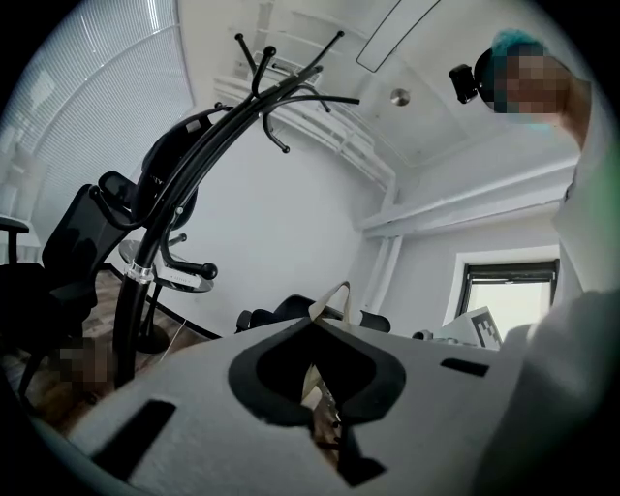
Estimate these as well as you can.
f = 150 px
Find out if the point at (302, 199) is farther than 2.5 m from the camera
no
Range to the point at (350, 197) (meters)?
2.00
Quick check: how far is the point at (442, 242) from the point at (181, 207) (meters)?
1.84
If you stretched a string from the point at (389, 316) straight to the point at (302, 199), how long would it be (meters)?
1.66
